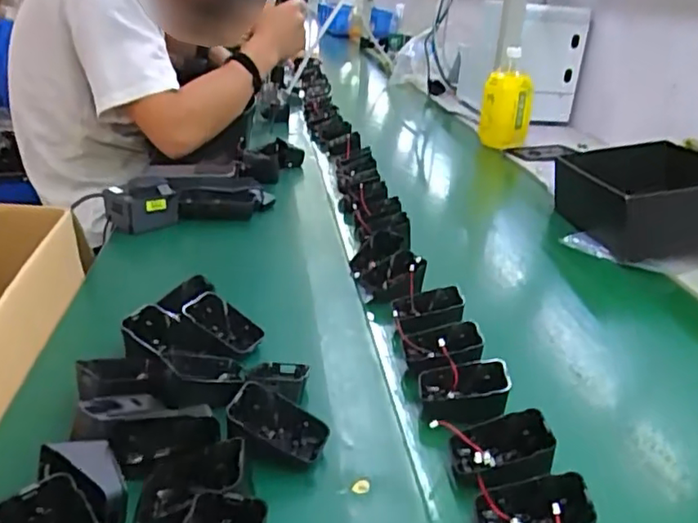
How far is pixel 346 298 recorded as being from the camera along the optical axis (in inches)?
26.04

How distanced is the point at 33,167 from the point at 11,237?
1.890 feet

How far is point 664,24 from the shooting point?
1.337 metres

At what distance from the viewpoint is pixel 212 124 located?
1.092 m

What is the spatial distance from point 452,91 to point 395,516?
1.806m

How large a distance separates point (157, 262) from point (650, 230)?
63.2 centimetres

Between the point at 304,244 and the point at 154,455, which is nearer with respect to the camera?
the point at 154,455

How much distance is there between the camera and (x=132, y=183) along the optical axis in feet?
2.678

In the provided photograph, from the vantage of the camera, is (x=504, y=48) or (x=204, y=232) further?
(x=504, y=48)

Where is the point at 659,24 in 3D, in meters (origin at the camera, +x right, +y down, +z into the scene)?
(0.674, -0.513, 1.342)

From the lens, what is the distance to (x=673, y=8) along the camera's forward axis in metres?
1.298

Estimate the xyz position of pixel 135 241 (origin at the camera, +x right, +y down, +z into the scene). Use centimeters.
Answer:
(-27.3, -2.6, 79.1)

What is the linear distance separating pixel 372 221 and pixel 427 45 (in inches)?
52.73

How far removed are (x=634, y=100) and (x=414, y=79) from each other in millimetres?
859

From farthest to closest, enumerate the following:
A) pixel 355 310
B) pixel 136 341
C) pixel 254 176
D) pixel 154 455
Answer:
1. pixel 254 176
2. pixel 355 310
3. pixel 136 341
4. pixel 154 455

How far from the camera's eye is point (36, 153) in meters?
1.148

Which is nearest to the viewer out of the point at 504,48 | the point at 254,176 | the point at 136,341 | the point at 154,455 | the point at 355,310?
the point at 154,455

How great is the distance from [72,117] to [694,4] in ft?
4.081

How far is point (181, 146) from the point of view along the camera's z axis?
1101mm

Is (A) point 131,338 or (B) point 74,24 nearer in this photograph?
(A) point 131,338

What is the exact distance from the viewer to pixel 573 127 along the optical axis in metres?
1.636

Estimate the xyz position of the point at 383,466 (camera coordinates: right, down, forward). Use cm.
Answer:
(2.4, 14.2, 42.9)

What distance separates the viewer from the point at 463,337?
1.786ft
